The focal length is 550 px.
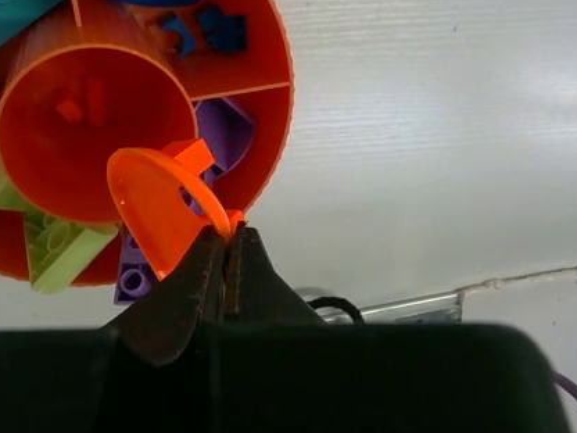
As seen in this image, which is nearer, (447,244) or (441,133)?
(441,133)

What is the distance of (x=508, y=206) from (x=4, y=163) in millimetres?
365

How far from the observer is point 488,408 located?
3.3cm

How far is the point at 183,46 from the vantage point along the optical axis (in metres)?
0.233

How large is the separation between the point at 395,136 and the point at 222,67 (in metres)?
0.163

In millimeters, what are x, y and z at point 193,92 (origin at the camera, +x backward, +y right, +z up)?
(-196, -35, 46)

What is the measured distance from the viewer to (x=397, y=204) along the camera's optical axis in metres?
0.382

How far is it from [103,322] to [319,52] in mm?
213

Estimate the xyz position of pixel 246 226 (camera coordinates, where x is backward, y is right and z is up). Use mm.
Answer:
(-142, -11, -3)

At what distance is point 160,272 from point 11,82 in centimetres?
7.3

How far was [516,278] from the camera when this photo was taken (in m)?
0.467

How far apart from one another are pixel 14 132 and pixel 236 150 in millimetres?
90

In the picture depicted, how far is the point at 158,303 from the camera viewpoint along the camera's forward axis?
0.298 feet

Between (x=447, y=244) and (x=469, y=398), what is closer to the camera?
(x=469, y=398)

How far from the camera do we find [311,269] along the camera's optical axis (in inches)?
15.09

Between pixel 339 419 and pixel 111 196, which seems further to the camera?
pixel 111 196

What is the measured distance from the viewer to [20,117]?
178 mm

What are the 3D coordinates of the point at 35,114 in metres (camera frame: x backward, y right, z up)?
(-0.208, -0.101, 0.040)

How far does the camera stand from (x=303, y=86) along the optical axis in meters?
0.311

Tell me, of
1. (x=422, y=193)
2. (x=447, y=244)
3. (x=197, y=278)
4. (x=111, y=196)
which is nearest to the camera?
(x=197, y=278)

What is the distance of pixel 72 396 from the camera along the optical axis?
33mm

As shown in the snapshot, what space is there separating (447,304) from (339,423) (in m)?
0.438

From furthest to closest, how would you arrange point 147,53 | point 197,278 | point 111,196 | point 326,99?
point 326,99
point 111,196
point 147,53
point 197,278
